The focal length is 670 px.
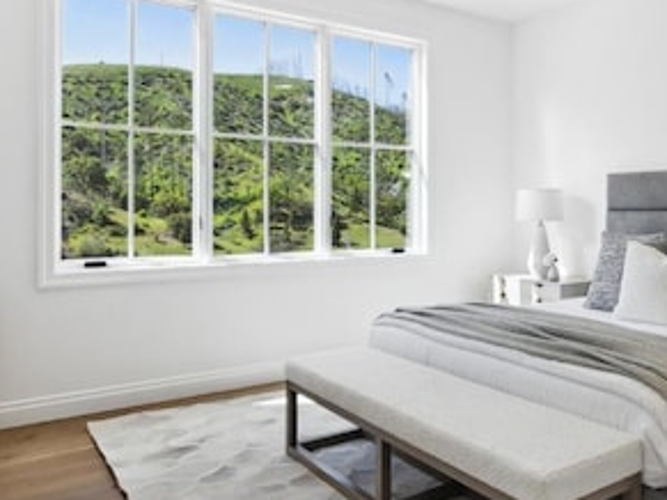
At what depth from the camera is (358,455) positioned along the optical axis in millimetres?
3167

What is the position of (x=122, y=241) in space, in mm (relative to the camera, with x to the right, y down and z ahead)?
(-1157, -56, 4281)

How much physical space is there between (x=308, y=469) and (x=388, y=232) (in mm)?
2370

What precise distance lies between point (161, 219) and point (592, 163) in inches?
114

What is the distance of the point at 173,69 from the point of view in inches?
171

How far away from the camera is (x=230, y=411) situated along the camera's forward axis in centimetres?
395

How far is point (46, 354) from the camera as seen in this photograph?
13.2 ft

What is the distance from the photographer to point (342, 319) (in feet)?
15.8

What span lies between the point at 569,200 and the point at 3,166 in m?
3.51

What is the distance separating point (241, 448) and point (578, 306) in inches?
78.3

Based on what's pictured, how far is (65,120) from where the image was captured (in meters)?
4.13

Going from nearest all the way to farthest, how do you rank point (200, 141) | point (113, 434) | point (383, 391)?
point (383, 391)
point (113, 434)
point (200, 141)

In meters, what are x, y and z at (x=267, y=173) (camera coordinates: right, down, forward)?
(-0.39, -0.51, 4.61)

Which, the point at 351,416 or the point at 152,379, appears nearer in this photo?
the point at 351,416

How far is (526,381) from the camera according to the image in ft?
7.89

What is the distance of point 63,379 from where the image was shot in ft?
13.4

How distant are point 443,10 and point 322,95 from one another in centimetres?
124

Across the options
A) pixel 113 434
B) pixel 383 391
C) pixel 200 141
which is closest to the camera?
pixel 383 391

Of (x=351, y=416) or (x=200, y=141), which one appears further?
(x=200, y=141)

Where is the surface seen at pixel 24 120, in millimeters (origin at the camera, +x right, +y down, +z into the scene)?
(-1537, -682, 3932)

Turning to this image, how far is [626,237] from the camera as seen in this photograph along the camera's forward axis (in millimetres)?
3742

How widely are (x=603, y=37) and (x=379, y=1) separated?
164 cm

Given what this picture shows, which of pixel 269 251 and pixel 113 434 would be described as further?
pixel 269 251
